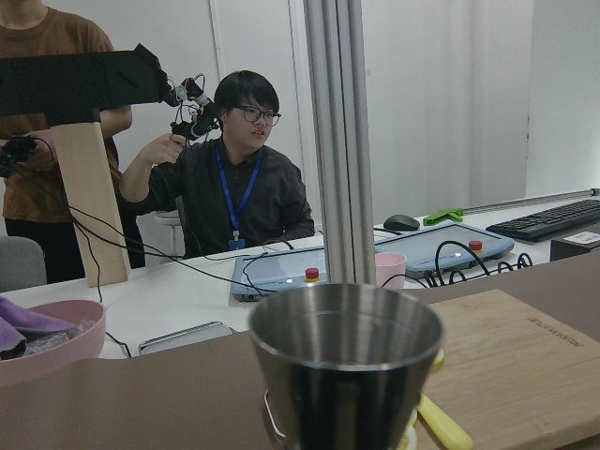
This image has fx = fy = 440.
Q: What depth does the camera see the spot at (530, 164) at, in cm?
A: Roughly 220.5 centimetres.
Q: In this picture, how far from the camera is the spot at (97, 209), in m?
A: 1.051 metres or so.
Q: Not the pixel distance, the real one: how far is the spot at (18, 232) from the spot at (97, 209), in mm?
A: It's about 582 millimetres.
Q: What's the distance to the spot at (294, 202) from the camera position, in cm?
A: It's roughly 140.6 centimetres from the lens.
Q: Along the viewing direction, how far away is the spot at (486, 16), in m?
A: The depth is 2.228 metres.
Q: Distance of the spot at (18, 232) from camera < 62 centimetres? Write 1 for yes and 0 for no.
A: 0
